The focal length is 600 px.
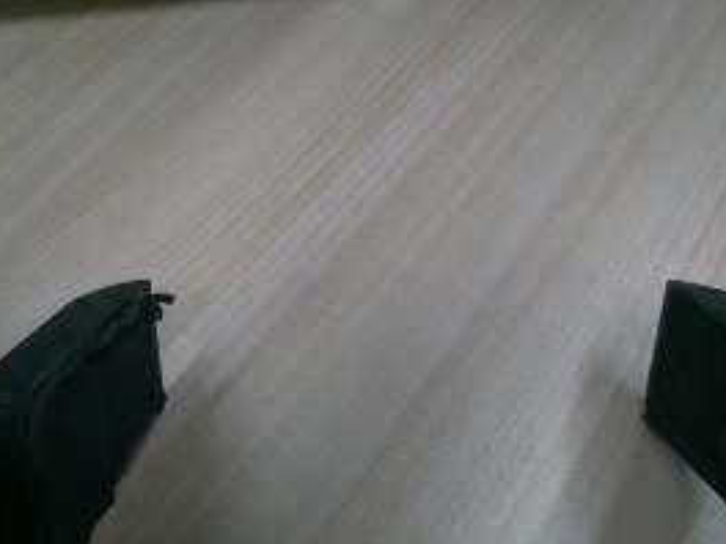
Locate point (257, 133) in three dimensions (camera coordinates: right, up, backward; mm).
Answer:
(-23, 31, -132)

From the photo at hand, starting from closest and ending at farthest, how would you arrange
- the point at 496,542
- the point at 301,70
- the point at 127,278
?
the point at 496,542, the point at 127,278, the point at 301,70

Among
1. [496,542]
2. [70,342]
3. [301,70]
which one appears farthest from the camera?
[301,70]

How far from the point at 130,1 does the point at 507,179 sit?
10.6 centimetres

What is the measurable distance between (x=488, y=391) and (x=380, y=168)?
5.2 cm

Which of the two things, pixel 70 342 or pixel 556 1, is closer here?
pixel 70 342

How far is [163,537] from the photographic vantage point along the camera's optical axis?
9.3 centimetres

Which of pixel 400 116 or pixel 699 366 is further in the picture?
pixel 400 116

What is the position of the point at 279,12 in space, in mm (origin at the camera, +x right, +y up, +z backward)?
(-21, 65, -151)

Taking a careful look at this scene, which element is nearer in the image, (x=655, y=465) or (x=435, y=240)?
(x=655, y=465)

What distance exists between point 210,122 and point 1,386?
0.085m

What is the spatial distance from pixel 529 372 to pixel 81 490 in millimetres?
74

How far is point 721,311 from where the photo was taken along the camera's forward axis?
7.8 cm

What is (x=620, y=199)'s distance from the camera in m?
0.125

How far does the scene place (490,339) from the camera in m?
0.110

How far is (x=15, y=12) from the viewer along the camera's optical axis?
0.150 meters

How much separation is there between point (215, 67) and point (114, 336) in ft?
0.285

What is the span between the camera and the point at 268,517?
0.311 feet

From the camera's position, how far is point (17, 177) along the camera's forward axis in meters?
0.126

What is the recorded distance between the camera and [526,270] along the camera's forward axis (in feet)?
0.383

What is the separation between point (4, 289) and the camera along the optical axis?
113 mm

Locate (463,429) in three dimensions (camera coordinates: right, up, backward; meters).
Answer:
(0.017, -0.027, -0.102)
